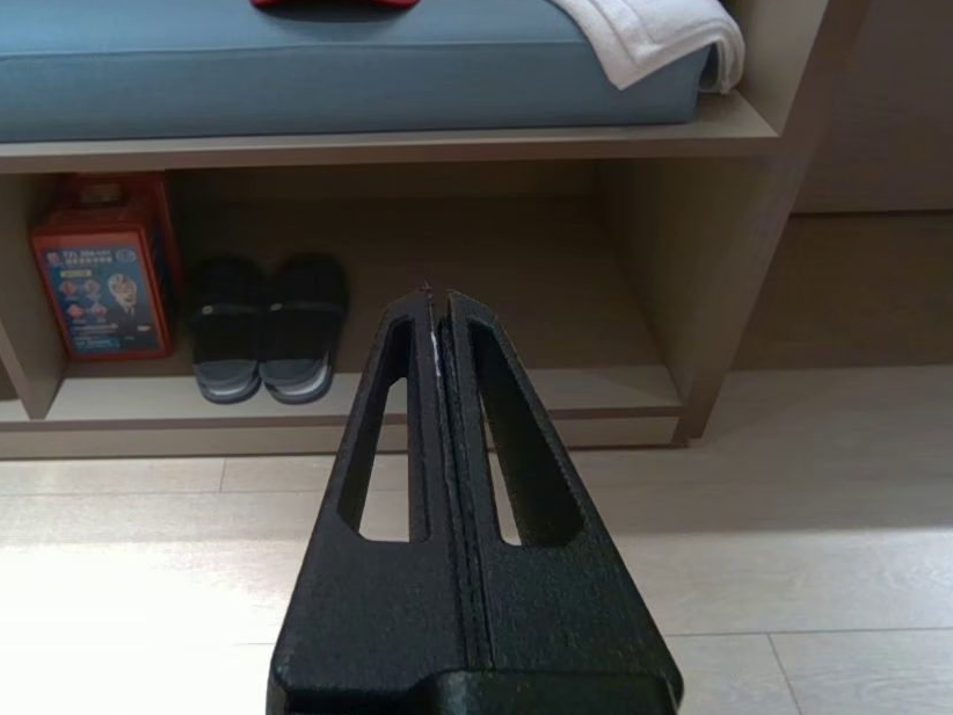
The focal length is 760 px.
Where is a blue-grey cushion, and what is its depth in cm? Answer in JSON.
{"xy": [114, 51], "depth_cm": 65.9}
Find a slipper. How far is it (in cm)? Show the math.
Position in the image: (308, 283)
Edges: (263, 322), (340, 334)
Size in the image = √((340 - 263)² + (334 - 322)²) = 78 px
Actual size ≈ 10.3 cm
Distance = focal length · actual size / size in the image = 760 · 10.3 / 78 = 100.4 cm
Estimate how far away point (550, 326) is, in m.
1.035
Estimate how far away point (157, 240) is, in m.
0.951
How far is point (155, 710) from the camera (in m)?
0.729
